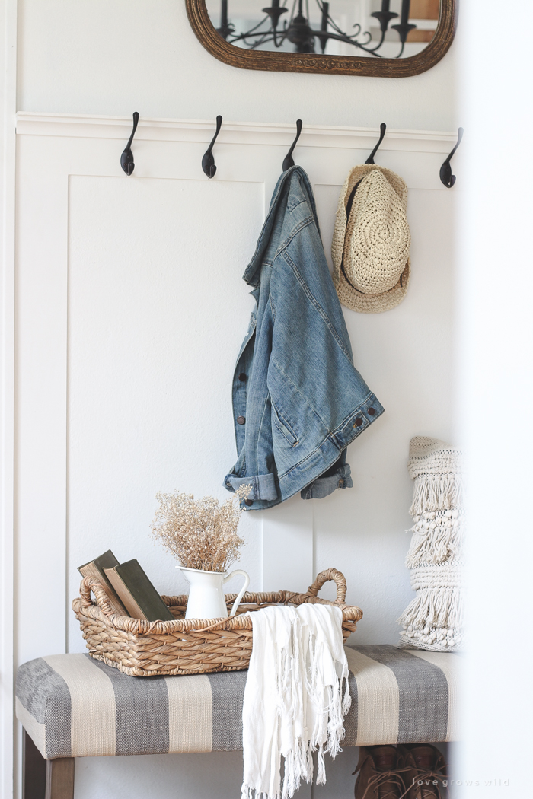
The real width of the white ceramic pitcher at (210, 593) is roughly 0.11 m.
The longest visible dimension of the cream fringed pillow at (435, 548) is 0.44 m.
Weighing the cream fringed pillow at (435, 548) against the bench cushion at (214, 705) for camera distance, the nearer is the bench cushion.
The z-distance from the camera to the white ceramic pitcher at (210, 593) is 1.99 m.
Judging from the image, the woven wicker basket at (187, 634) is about 0.50 m long.
